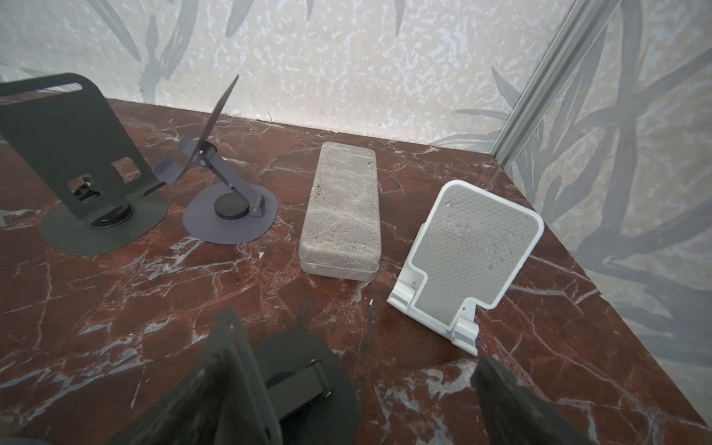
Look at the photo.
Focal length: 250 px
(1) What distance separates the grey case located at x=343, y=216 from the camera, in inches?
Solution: 8.6 inches
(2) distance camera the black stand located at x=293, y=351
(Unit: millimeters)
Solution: 171 millimeters
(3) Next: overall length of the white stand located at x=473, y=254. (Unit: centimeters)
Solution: 10.2 centimeters
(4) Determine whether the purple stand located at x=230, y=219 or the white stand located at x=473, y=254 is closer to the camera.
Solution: The white stand
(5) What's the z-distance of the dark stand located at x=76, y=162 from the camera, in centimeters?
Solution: 16.9 centimeters
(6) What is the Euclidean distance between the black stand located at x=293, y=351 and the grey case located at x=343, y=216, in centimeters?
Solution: 10.5 centimeters
